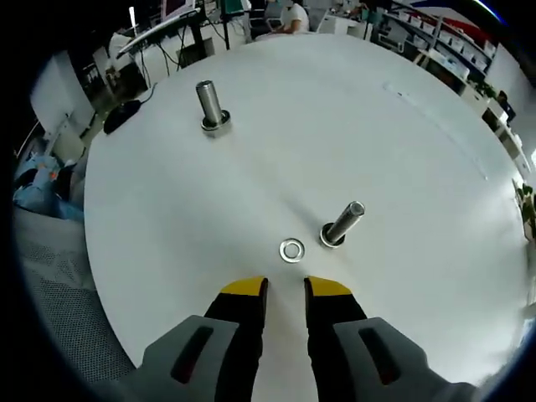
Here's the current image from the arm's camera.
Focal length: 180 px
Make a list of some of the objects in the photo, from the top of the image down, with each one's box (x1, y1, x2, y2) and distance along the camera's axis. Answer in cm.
- silver metal bolt: [196, 80, 230, 131]; 17.2 cm
- metal washer: [201, 110, 230, 131]; 17.8 cm
- silver metal bolt: [320, 201, 365, 248]; 11.5 cm
- metal washer: [320, 223, 345, 249]; 13.1 cm
- metal washer: [279, 238, 305, 263]; 13.4 cm

